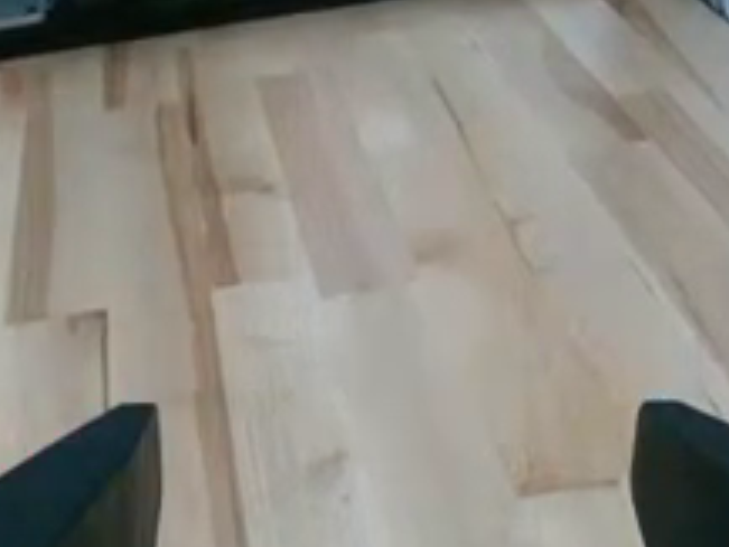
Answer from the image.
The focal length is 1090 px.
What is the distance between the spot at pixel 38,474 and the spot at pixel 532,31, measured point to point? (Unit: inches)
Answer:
23.2 inches
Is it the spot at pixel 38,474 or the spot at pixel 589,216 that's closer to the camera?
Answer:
the spot at pixel 38,474
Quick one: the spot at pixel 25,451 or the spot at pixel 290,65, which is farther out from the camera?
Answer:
the spot at pixel 290,65
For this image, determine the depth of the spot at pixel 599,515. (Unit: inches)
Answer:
13.6 inches
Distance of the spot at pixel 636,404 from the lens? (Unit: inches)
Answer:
15.2 inches
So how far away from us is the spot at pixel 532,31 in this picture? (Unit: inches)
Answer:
25.2 inches
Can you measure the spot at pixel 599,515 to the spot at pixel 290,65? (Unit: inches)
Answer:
14.3 inches
